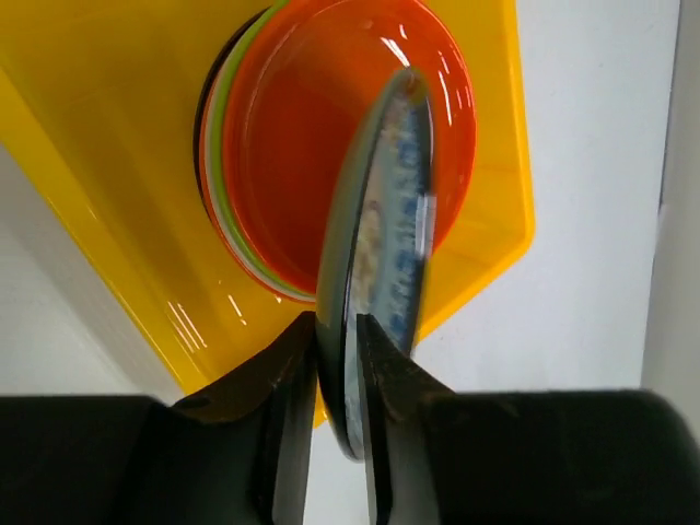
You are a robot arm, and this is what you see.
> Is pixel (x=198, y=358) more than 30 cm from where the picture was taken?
no
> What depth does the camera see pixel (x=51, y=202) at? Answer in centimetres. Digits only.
14
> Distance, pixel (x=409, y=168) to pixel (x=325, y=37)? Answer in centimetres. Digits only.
6
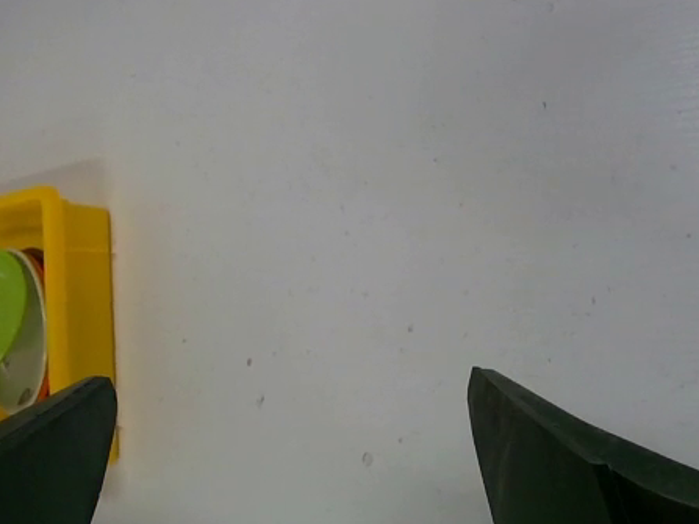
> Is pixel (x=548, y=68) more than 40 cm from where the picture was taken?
no
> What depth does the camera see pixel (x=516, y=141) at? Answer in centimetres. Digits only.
30
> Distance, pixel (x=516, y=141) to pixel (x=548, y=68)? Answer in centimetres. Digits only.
3
